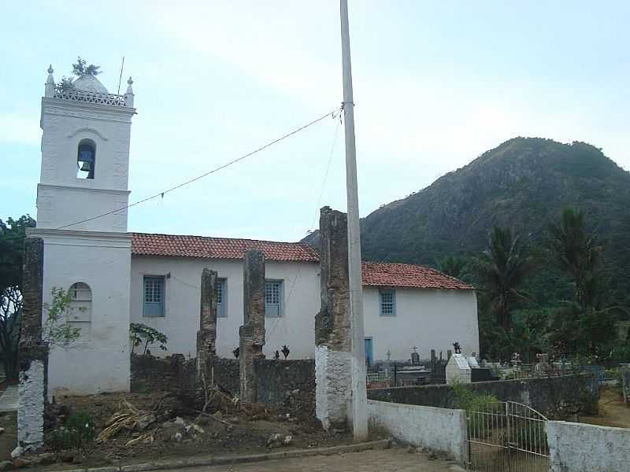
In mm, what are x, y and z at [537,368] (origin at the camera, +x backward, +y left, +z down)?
(-21938, -7659, 4568)

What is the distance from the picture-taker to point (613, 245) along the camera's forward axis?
46906mm

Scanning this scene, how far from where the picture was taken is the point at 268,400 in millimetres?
16359

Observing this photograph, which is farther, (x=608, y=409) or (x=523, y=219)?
(x=523, y=219)

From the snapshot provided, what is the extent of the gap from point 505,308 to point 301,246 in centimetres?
1517

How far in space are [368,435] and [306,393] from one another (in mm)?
2463

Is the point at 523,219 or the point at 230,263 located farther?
the point at 523,219

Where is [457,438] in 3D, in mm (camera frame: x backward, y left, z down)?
(-10289, -2295, 3274)

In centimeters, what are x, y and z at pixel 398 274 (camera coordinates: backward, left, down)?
(-3197, -417, 196)

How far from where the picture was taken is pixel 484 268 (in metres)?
39.1

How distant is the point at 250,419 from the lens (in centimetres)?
1396

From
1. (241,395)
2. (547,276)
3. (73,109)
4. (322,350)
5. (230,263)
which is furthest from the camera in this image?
(547,276)

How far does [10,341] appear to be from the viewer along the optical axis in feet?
112

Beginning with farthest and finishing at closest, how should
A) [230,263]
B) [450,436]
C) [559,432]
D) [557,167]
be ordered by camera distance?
[557,167], [230,263], [450,436], [559,432]

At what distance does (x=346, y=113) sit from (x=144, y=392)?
1391 centimetres

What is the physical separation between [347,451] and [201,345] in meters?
10.0

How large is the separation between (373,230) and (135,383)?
46.9m

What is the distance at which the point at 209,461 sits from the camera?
11.0m

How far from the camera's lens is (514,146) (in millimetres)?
71438

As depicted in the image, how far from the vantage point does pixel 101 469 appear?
34.1 ft

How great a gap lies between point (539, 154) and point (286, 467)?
208 feet

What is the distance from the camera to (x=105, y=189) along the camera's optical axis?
917 inches
